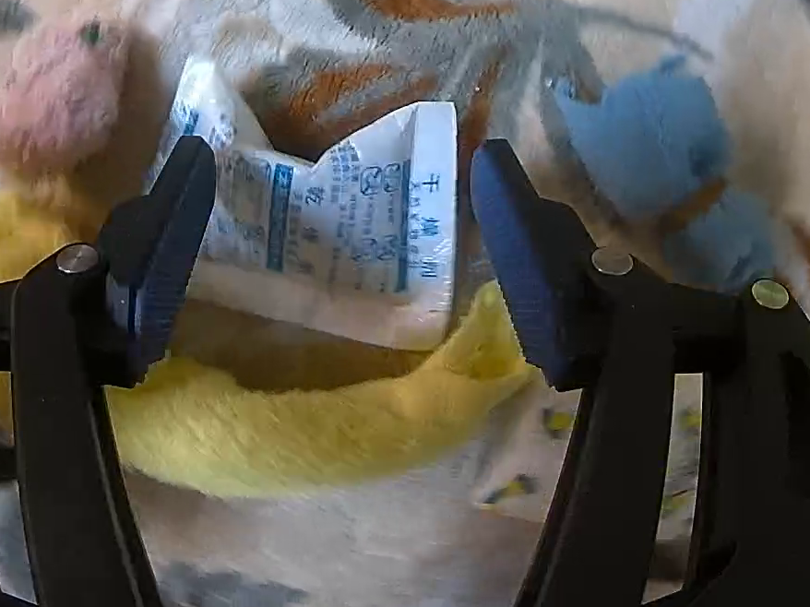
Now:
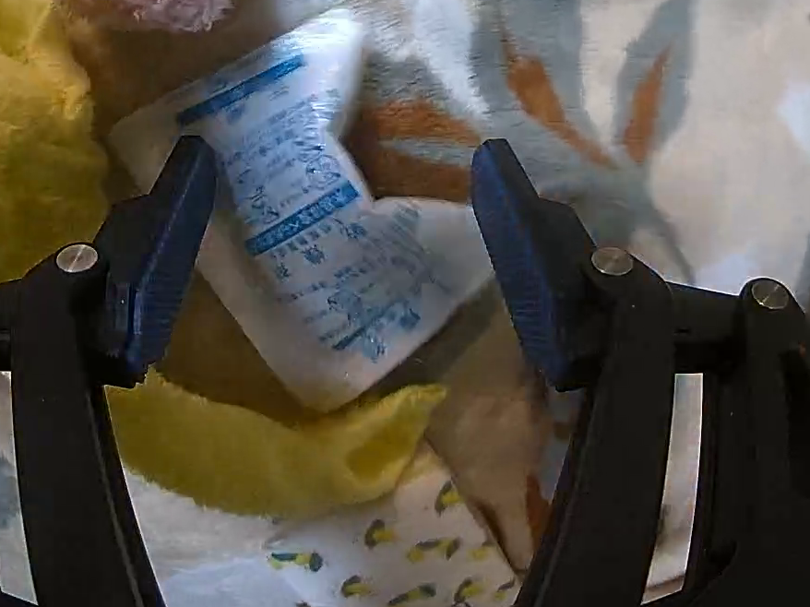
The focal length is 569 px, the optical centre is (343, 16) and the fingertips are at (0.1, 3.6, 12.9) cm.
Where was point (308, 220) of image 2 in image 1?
[281, 213]
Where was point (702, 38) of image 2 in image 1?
out of view
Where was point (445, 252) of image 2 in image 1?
[401, 157]
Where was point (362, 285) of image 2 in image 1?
[362, 228]
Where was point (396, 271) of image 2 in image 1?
[376, 198]
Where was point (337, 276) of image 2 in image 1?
[339, 236]
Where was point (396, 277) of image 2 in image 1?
[382, 202]
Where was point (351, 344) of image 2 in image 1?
[408, 279]
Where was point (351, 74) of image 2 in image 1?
[230, 94]
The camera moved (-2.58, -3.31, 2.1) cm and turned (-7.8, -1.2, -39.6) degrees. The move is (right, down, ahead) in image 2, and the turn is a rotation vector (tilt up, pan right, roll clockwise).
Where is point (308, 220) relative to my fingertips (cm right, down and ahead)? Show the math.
In image 1: (281, 213)
Lens distortion: small
With the camera's turn undone = (281, 213) rotated by (7.8, 1.2, 39.6) degrees = (211, 58)
Parallax in y = 58 - 220 = -162 px
Pixels from centre = 58 - 16 = 42 px
Depth = (focal length * move down - pixels from centre * move ahead) / parallax = (569 * (-3.31) - 42 * 2.1) / (-162) = (-1883.39 - 88.2) / (-162) = -1971.59 / (-162) = 12.2 cm
Right of the camera: about -0.8 cm
Down from the camera: about 4.6 cm
Offset = (right, down, depth) - fingertips = (-0.8, 4.6, 12.2) - (0.1, 3.6, 12.9) = (-0.9, 1.0, -0.7) cm
If I closed now, would that point be between the fingertips? yes
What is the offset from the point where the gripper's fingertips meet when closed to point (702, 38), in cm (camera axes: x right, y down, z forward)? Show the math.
In image 1: out of view, so can't triangulate
Depth by eye: about 17.9 cm
Right of the camera: about 13.2 cm
Down from the camera: about 0.8 cm
Offset = (right, down, depth) - fingertips = (13.2, 0.8, 17.9) - (0.1, 3.6, 12.9) = (13.1, -2.8, 5.0) cm
If I closed now, would that point be between the fingertips? no
